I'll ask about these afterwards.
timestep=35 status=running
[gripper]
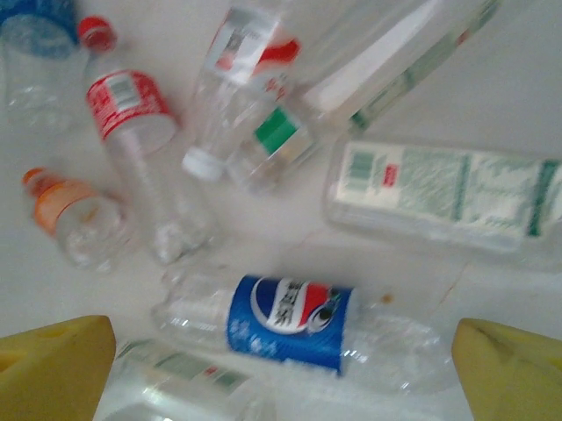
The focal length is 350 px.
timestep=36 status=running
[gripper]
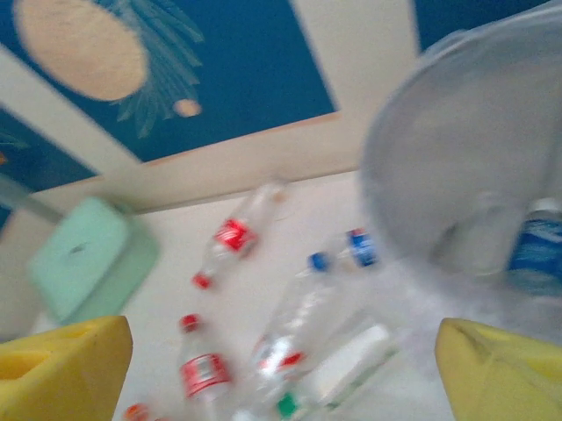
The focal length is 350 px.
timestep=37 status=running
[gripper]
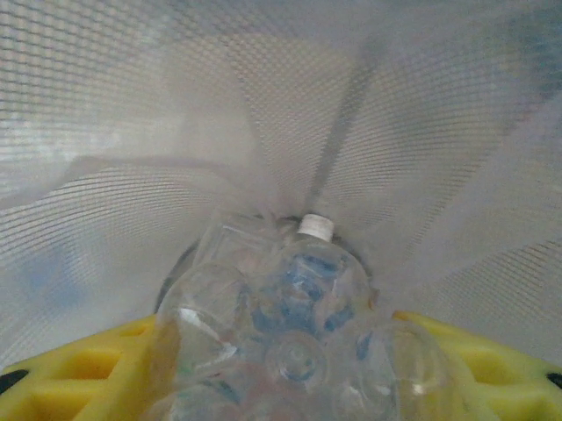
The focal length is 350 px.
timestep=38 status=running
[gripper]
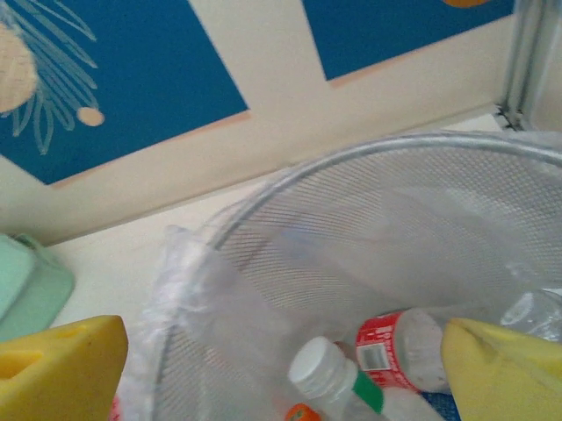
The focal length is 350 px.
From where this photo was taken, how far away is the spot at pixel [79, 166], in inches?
23.8 inches
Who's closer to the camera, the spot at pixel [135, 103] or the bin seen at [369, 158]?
the bin seen at [369, 158]
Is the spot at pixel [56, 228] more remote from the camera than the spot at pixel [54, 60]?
yes
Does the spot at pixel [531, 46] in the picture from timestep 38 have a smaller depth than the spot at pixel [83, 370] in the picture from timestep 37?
no
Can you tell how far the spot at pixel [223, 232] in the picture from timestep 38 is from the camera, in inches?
8.2 inches
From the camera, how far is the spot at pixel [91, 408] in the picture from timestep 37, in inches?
2.1 inches
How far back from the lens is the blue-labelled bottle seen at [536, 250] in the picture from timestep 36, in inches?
15.1 inches
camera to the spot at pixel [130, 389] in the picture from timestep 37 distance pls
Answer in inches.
2.6 inches
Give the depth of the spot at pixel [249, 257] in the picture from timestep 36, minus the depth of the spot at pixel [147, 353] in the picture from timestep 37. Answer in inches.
21.7 inches
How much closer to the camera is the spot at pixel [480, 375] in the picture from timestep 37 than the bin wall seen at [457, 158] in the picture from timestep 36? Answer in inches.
11.6 inches
